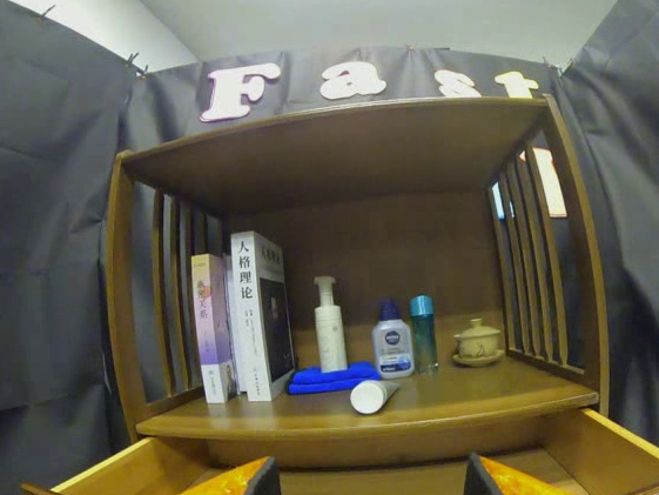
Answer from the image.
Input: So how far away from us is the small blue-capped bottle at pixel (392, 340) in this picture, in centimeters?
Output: Maybe 56.3 centimeters.
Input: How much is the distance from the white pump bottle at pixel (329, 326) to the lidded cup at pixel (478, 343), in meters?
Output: Around 0.238 meters.
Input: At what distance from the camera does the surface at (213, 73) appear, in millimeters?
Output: The camera is 1354 millimeters from the surface at (213, 73).
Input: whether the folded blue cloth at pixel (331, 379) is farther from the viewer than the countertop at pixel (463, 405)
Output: yes
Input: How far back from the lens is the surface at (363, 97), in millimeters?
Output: 1269 millimeters or so.
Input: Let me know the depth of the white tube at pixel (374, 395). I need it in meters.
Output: That's 0.369 meters.
